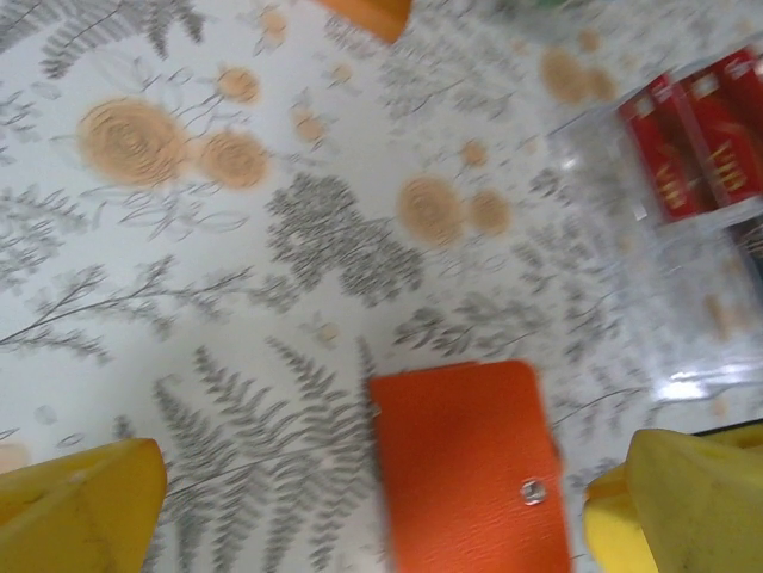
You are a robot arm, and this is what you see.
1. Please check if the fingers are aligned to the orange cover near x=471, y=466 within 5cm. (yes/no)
No
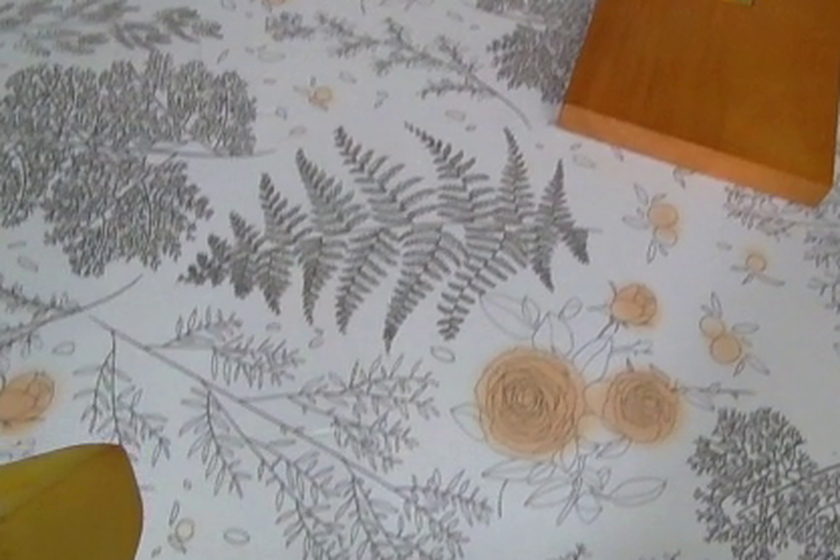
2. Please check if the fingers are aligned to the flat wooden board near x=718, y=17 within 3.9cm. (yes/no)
No
